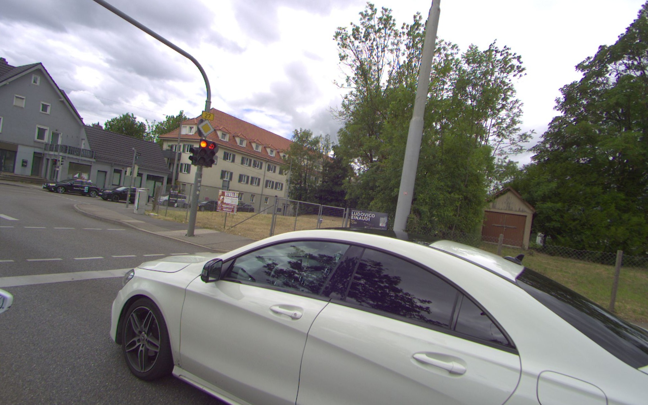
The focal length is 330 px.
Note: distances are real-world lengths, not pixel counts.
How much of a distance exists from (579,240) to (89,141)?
4614 cm

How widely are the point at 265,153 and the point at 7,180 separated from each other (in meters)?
35.2

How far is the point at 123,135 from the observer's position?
41.9 m

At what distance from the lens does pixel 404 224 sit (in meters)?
9.51

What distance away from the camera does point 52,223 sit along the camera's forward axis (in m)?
10.5

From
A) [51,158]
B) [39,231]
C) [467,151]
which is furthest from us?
[51,158]

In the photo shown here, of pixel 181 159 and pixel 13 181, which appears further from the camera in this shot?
pixel 181 159

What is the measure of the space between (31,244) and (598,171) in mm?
26795

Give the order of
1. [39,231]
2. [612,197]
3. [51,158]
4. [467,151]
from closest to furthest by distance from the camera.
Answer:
[39,231], [467,151], [612,197], [51,158]

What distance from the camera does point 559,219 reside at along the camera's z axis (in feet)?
65.2

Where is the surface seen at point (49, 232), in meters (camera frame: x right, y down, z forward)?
(-7.29, 0.54, 8.79)

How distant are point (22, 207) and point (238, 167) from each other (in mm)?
41110

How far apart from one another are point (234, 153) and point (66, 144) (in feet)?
70.7

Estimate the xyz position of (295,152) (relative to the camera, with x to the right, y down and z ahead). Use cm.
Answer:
(-382, -730, 4284)

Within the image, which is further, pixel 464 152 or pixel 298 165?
pixel 298 165

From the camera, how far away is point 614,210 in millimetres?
19224

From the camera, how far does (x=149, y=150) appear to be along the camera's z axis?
144ft

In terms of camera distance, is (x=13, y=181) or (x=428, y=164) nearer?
(x=428, y=164)

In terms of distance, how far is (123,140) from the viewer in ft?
136

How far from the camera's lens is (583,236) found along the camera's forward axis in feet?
66.0

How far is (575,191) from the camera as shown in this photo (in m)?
19.7

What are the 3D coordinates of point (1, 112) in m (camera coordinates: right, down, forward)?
(-31.82, -9.34, 32.75)

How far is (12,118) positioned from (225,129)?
81.4ft
